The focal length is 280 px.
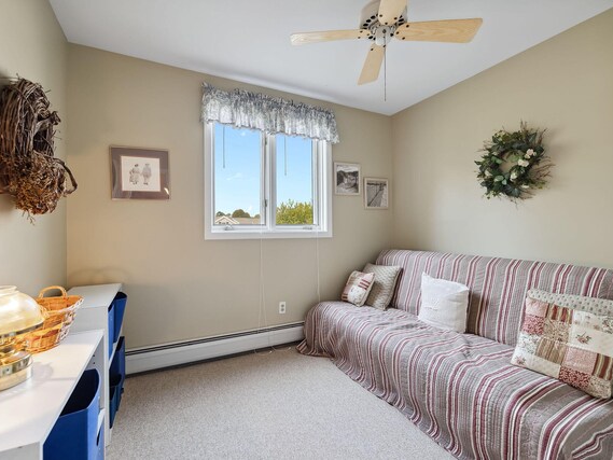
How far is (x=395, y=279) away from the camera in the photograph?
292 cm

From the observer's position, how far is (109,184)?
2.21 meters

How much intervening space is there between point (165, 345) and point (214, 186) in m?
1.45

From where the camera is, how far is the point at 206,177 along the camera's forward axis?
2534mm

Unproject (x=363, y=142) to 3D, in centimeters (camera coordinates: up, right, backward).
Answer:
(104, 67, -338)

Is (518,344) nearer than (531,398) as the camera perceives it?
No

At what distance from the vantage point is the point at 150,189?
2.33 m

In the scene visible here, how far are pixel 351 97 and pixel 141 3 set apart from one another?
2.00 m

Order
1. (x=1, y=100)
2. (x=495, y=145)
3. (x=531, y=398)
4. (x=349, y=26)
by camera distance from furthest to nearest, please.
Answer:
(x=495, y=145), (x=349, y=26), (x=531, y=398), (x=1, y=100)

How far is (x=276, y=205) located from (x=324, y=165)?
2.37ft

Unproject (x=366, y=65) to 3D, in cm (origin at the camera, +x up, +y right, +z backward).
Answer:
(111, 40, -193)

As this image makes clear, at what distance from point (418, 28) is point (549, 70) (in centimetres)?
131

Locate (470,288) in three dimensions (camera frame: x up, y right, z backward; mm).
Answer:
(-471, 1329, -2340)

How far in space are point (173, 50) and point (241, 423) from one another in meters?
2.73

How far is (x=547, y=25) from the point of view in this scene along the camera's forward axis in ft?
6.57

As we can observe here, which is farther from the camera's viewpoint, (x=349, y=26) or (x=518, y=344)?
(x=349, y=26)

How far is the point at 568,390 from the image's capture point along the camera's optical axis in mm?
1398

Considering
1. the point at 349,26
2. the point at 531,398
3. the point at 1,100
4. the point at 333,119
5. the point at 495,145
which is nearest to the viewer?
the point at 1,100

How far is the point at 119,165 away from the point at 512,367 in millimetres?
2991

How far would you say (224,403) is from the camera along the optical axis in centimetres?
197

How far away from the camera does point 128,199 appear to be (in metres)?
2.27

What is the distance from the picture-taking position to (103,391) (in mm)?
1442

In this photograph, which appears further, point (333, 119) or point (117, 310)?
point (333, 119)
